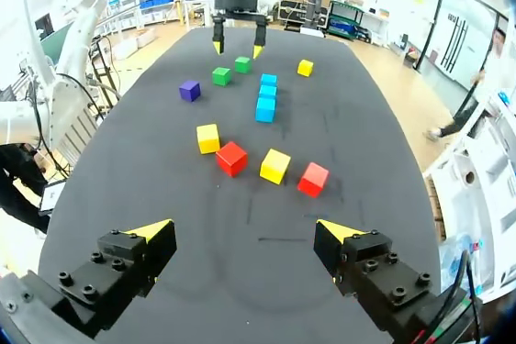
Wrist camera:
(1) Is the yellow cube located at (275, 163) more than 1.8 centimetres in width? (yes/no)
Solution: yes
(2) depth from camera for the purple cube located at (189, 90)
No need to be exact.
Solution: The purple cube located at (189, 90) sits 34 centimetres from the camera.
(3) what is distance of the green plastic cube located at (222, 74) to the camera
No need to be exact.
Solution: The green plastic cube located at (222, 74) is at a depth of 38 centimetres.
